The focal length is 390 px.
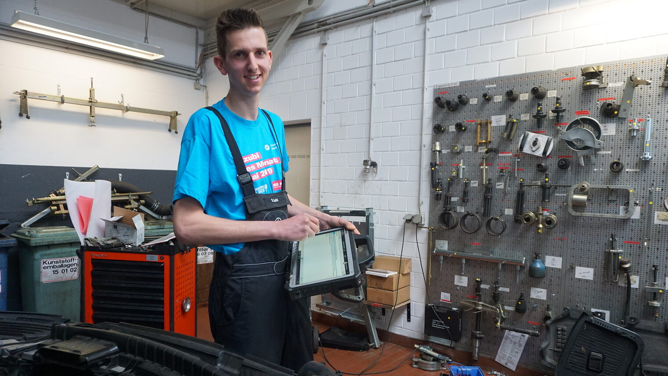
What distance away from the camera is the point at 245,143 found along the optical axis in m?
1.22

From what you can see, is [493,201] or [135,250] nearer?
[135,250]

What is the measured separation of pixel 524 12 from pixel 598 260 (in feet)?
6.16

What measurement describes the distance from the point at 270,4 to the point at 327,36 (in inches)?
40.1

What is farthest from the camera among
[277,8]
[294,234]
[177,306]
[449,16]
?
[277,8]

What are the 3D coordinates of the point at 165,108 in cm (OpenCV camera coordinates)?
(-219, -103, 509)

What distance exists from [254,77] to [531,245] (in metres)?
2.56

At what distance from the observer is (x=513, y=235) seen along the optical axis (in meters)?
3.01

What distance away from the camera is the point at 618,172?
2.61 metres

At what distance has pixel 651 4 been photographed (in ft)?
8.22

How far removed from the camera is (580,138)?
266cm

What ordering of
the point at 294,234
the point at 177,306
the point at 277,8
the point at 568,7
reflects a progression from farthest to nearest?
the point at 277,8 → the point at 568,7 → the point at 177,306 → the point at 294,234

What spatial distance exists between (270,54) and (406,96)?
2.44m

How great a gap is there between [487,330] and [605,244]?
108 cm

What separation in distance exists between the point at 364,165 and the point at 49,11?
11.9 ft

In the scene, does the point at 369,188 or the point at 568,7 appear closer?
the point at 568,7

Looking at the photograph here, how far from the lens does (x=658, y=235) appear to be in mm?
2504

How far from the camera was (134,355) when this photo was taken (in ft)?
2.43

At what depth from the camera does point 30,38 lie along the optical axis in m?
3.92

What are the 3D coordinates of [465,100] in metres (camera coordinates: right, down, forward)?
(1.07, -0.71, 3.17)

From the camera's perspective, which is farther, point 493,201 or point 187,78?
point 187,78

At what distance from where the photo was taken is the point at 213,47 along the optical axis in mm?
5340

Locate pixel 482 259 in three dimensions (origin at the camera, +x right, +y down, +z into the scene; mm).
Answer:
(1167, 564, 3080)
